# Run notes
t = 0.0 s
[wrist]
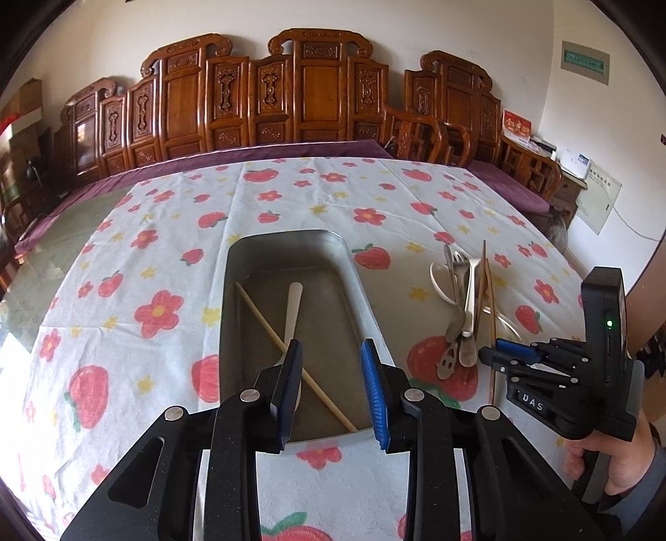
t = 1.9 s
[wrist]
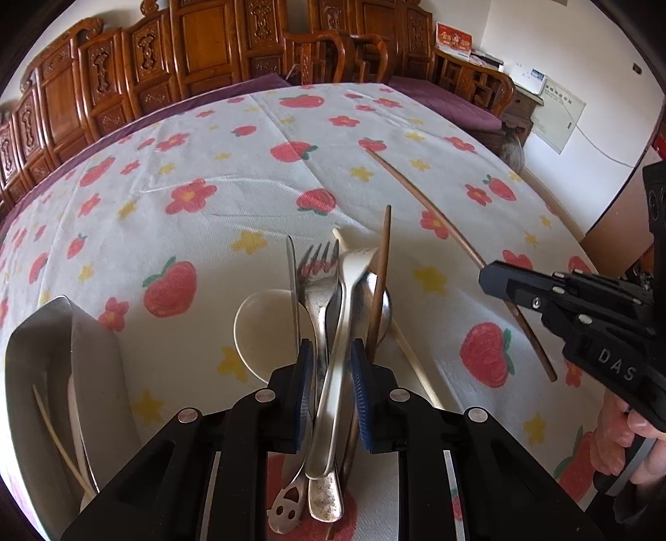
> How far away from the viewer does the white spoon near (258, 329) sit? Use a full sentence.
The white spoon near (258, 329) appears at a camera distance of 13 cm.
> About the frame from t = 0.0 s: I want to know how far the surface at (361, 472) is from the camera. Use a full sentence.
By my estimate, the surface at (361, 472) is 16 cm from the camera.
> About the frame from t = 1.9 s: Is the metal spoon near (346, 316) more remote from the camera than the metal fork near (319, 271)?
nope
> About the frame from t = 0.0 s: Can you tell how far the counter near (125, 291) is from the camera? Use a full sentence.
The depth of the counter near (125, 291) is 26 cm.
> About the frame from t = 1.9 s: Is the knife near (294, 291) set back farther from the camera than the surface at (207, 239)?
nope
